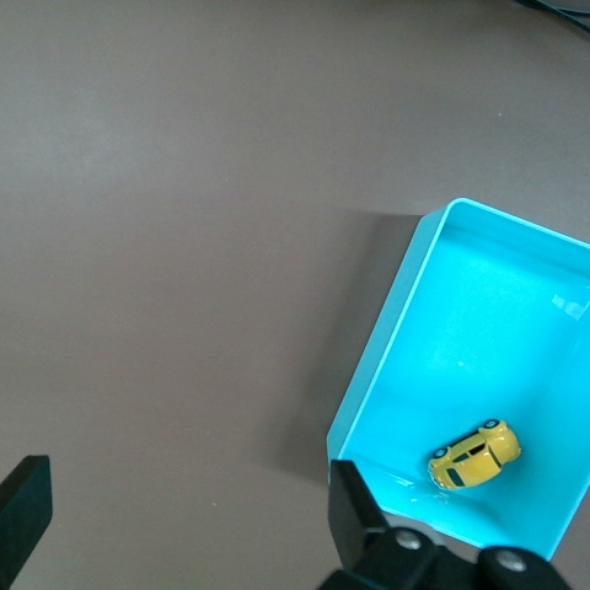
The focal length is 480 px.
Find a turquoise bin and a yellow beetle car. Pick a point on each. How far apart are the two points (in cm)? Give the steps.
Turquoise bin: at (497, 322), depth ≈ 55.0 cm
Yellow beetle car: at (472, 460), depth ≈ 53.2 cm
Gap in the image plane ≈ 15.9 cm
Depth gap = 55.0 - 53.2 = 1.8 cm
Straight-line distance = √(gap in the image plane² + depth gap²) = √(15.9² + 1.8²) = 16.0 cm
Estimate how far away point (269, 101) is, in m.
0.54
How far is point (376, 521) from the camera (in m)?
0.11
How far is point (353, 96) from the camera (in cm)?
53.6
